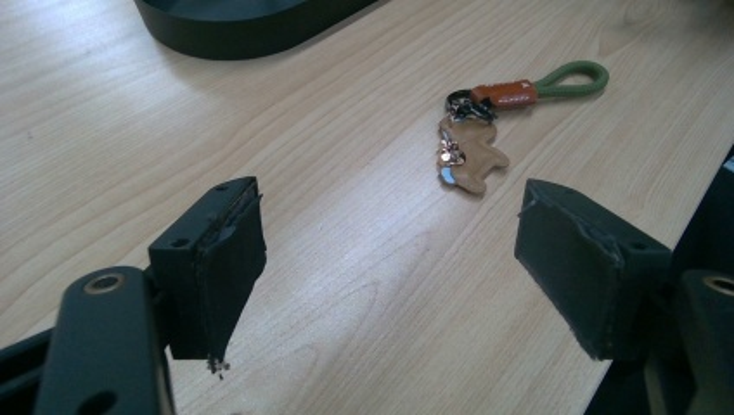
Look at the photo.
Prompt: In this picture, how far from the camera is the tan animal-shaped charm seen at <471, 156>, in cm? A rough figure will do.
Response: about 22 cm

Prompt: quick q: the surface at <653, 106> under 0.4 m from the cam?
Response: yes

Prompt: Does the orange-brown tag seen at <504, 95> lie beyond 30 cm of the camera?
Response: no

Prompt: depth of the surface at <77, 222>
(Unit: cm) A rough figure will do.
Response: about 19 cm

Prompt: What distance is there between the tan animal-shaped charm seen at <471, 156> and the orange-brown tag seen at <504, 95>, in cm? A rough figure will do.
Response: about 5 cm

